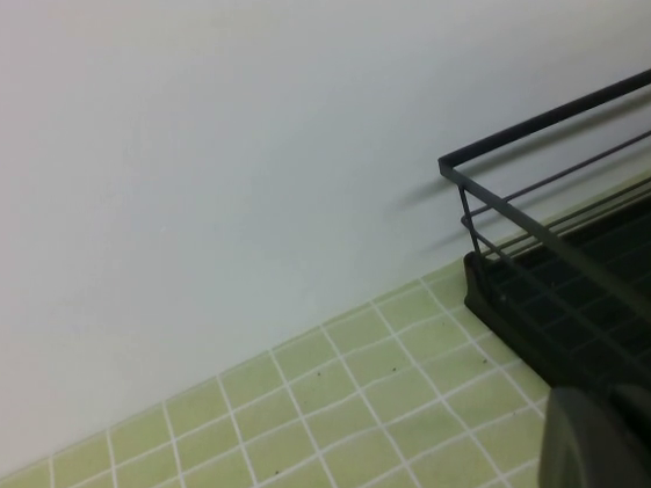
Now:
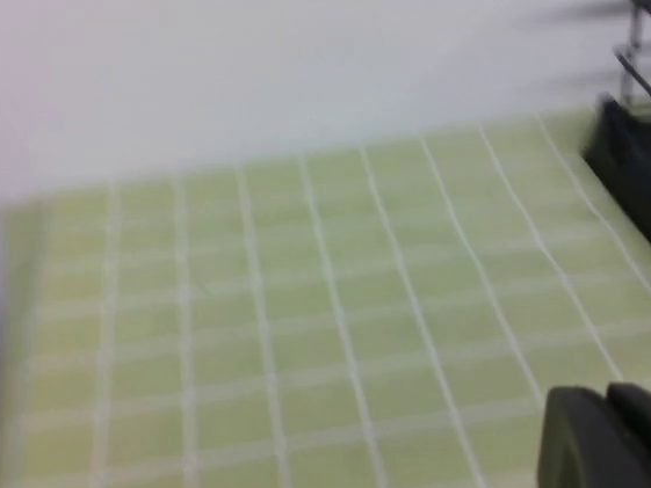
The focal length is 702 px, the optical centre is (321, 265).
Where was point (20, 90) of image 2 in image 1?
out of view
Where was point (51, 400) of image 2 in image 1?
out of view
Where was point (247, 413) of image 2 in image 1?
out of view
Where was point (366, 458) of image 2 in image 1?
out of view
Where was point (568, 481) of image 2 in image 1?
on the gripper
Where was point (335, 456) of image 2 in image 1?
out of view
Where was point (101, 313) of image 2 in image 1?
out of view
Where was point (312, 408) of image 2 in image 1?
out of view
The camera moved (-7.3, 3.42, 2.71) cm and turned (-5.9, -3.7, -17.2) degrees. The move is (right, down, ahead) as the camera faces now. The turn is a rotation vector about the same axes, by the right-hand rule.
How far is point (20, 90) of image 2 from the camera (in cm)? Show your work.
Match in image 1: out of view, so can't triangulate
Depth by eye ≈ 51.1 cm
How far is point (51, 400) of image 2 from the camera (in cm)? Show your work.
Match in image 1: out of view, so can't triangulate
Depth by eye ≈ 42.8 cm
